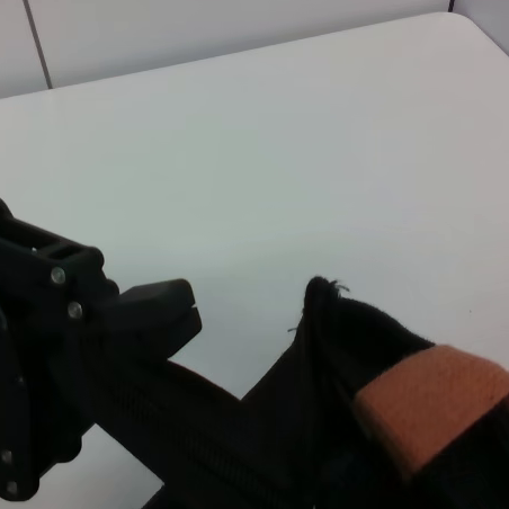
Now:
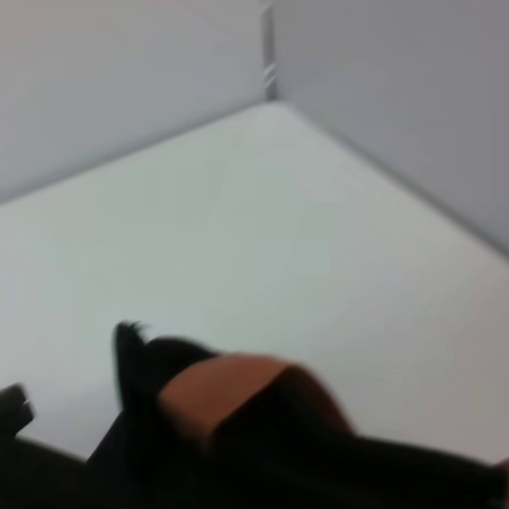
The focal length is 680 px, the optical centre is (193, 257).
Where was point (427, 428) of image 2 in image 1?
out of view
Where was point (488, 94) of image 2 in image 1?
out of view
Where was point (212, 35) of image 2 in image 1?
out of view
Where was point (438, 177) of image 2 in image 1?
out of view
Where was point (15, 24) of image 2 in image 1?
out of view
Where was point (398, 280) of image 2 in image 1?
out of view
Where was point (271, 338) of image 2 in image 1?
[422, 288]
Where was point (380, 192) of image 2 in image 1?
out of view
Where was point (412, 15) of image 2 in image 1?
out of view
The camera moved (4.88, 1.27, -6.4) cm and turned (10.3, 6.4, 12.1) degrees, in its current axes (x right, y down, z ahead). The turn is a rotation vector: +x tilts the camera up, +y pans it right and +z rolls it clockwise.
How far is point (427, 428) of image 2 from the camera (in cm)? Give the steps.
Match in image 1: out of view, so can't triangulate
Depth ~ 44.1 cm
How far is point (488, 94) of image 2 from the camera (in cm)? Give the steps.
Match in image 1: out of view, so can't triangulate
Depth ~ 50.4 cm
